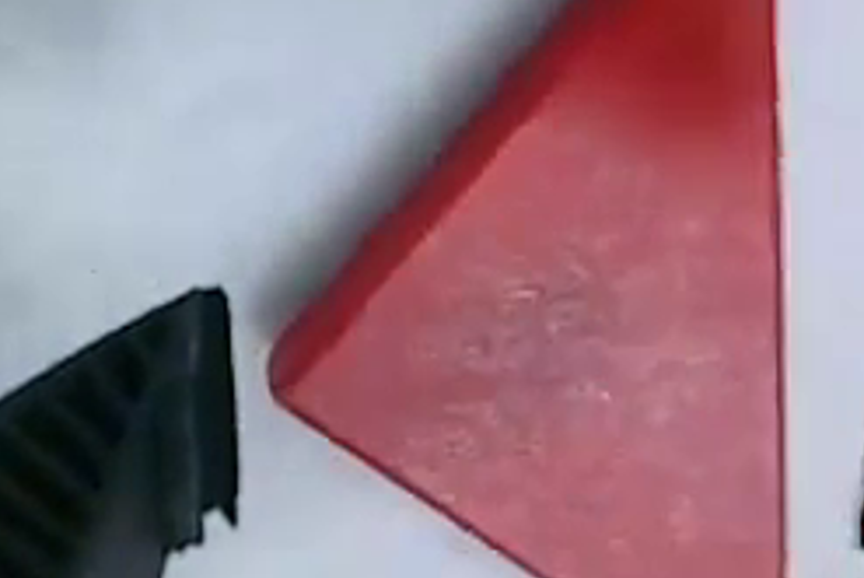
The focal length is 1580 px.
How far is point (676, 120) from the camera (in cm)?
16.9
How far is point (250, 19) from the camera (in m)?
0.154
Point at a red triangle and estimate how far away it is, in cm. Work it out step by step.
Position in the image: (547, 348)
Opposite edges: (335, 279), (776, 272)
Apparent size = sqrt((776 - 335)**2 + (279 - 272)**2) = 441 px
True size ~ 5.0 cm
Depth = focal length * true size / apparent size = 1580 * 5.0 / 441 = 17.9 cm
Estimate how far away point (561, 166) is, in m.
0.168
